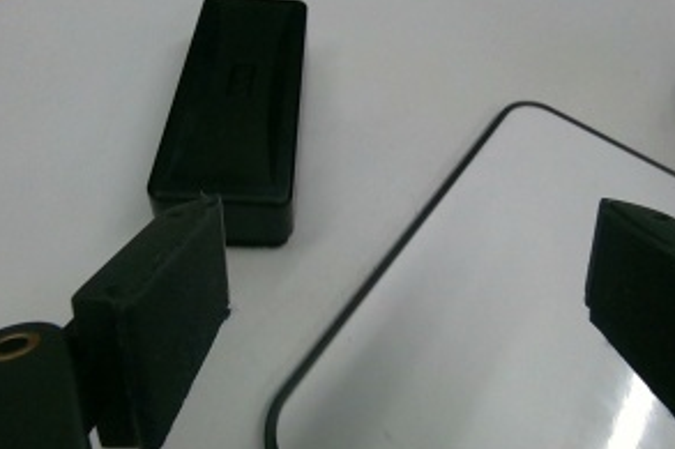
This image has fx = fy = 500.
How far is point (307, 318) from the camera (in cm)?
17.6
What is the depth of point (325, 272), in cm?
18.9
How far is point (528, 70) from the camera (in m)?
0.281
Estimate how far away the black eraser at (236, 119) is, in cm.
18.6
